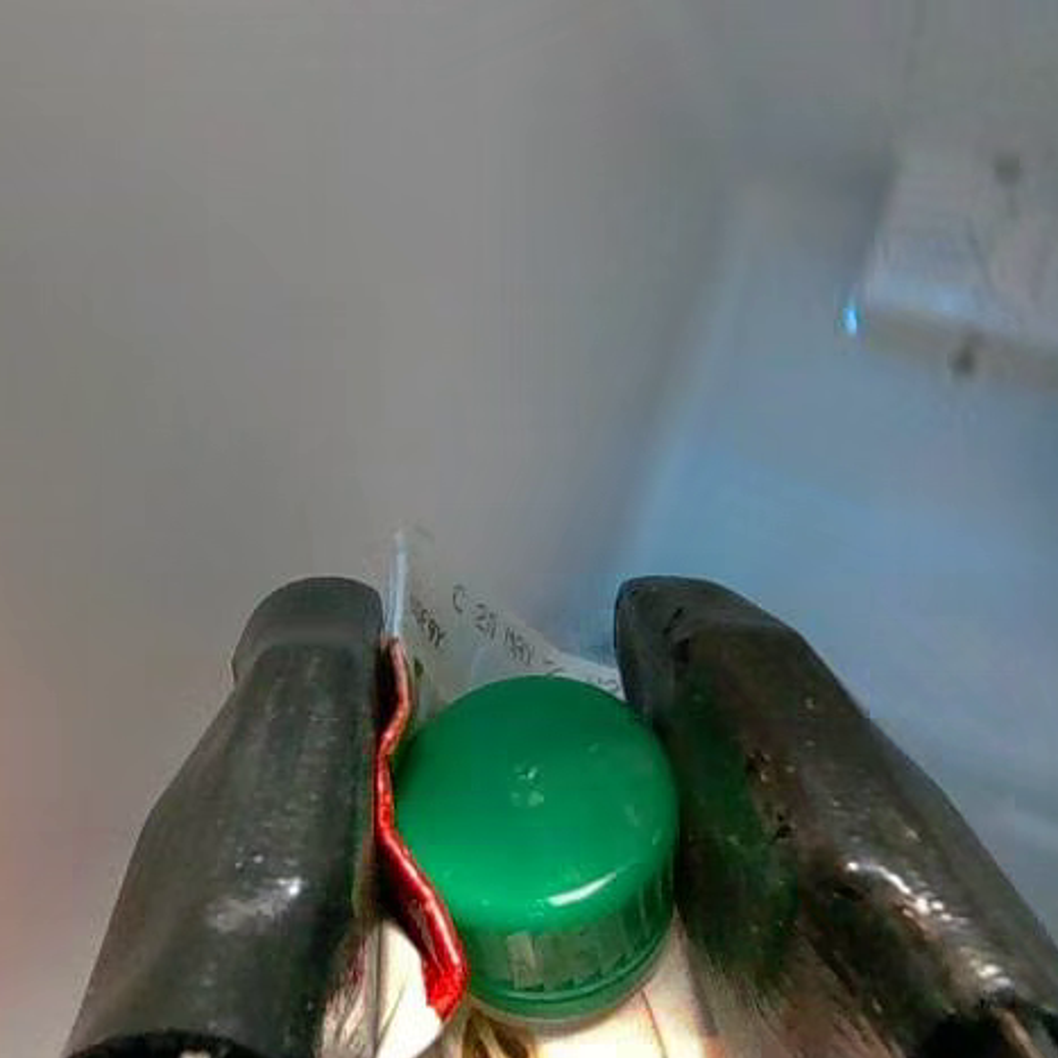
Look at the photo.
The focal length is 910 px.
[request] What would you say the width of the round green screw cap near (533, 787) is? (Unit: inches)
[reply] 0.8 inches
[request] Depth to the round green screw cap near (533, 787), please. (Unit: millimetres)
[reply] 73 millimetres
